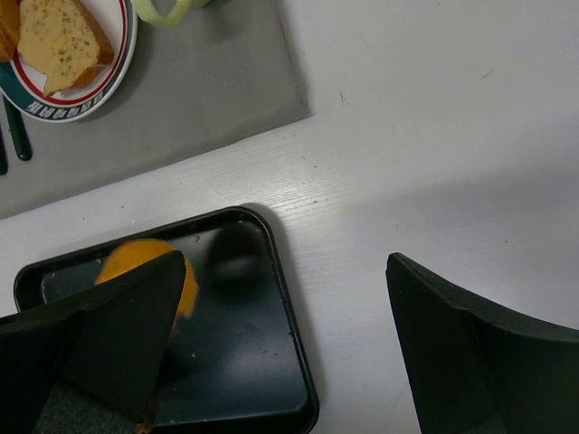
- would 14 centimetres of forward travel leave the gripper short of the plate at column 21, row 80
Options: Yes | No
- Yes
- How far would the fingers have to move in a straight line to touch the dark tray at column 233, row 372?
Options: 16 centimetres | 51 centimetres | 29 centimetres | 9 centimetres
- 29 centimetres
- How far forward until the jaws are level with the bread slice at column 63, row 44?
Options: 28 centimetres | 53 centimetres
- 28 centimetres
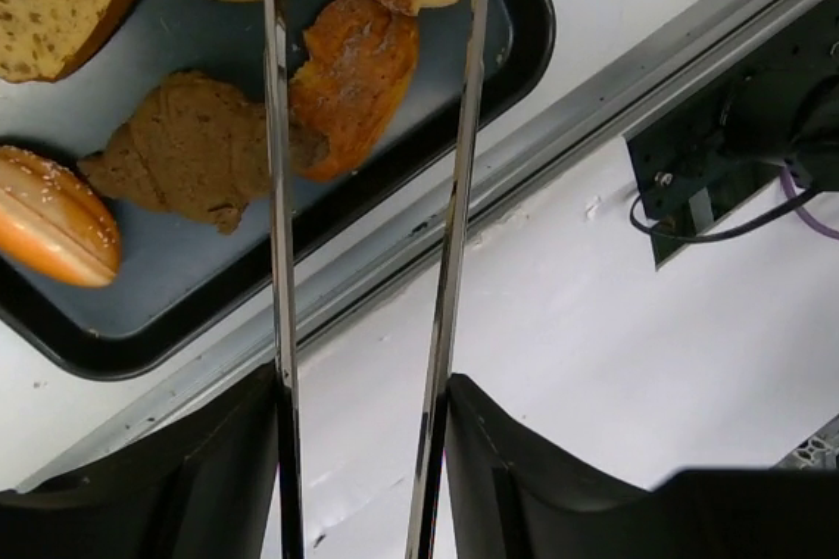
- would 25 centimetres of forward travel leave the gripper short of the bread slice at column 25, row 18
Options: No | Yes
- No
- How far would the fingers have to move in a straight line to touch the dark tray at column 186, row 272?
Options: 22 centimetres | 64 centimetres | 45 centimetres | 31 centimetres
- 22 centimetres
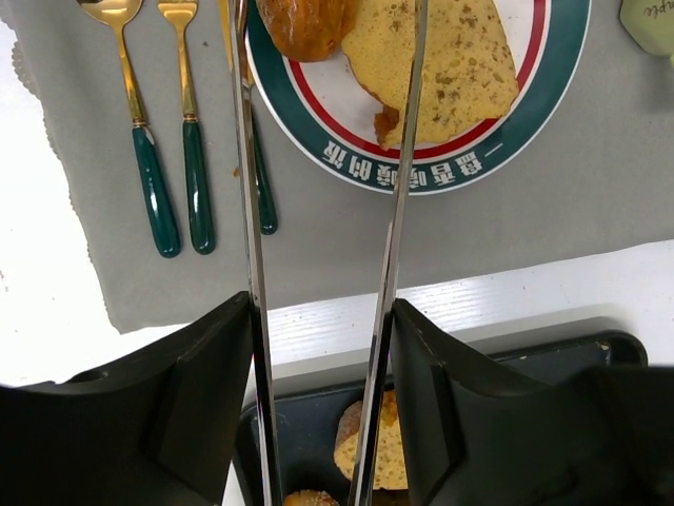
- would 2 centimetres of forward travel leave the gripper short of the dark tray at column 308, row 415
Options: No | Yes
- Yes
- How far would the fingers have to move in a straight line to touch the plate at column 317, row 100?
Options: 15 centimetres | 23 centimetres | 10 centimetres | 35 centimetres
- 15 centimetres
